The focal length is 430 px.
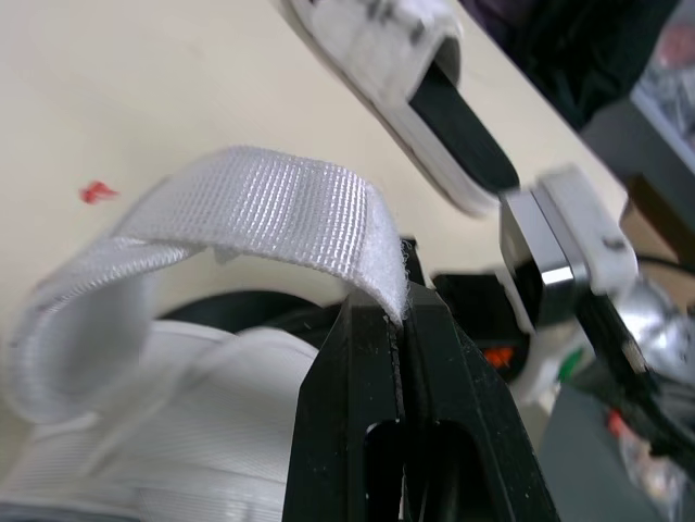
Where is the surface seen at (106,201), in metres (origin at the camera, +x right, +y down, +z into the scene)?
(-0.112, -0.027, 0.197)

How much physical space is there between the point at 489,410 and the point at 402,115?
0.311 meters

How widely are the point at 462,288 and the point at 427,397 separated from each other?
0.424 feet

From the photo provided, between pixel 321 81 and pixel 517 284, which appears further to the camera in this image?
pixel 321 81

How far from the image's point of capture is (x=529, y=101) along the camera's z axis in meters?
0.559

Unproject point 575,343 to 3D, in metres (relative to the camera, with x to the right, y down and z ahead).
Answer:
(0.090, 0.033, 0.169)

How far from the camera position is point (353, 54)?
1.101 feet

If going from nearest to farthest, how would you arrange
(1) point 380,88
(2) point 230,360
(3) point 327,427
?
(3) point 327,427 < (2) point 230,360 < (1) point 380,88

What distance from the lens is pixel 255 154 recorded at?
0.265 ft

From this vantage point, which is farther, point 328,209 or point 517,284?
point 517,284

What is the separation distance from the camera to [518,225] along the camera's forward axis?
142 mm

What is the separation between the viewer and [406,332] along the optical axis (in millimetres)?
73

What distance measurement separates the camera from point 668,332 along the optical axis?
0.201m

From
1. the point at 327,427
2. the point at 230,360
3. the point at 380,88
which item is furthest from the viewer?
the point at 380,88

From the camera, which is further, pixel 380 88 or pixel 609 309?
pixel 380 88

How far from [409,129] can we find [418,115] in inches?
0.49

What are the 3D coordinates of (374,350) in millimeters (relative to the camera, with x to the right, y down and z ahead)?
(4, 14, 67)

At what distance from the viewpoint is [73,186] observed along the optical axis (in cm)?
19.3

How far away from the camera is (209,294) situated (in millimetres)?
200

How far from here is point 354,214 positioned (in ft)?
0.257

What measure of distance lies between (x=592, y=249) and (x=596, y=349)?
0.103 ft

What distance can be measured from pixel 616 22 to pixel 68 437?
38.07 inches

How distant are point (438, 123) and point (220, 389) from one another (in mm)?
288
